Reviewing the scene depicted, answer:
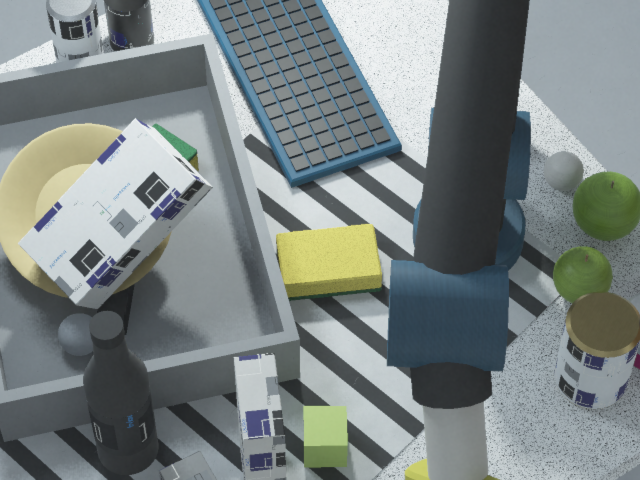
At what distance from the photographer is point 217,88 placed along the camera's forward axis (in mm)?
1998

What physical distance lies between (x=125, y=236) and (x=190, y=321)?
0.452 feet

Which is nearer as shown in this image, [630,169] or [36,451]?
[36,451]

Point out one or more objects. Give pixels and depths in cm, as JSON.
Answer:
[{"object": "sponge", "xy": [329, 262], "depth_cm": 192.8}, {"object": "can", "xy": [597, 350], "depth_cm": 178.0}]

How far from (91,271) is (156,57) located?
1.004 ft

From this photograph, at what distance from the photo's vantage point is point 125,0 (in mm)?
2044

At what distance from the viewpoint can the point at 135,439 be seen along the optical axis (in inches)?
69.76

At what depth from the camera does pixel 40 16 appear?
10.181ft

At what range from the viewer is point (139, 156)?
1.83 meters

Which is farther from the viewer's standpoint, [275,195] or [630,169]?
[630,169]

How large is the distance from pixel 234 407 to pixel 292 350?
8.7 centimetres

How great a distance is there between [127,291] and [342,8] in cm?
46.5

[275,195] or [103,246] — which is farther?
[275,195]

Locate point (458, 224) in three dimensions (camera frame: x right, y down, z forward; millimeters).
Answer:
(114, -13, 1548)

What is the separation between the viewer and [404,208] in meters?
2.00

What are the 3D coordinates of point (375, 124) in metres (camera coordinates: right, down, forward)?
(0.061, -0.126, 2.045)

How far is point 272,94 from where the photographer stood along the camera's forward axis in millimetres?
2068

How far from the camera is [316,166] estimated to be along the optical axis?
201.7 cm
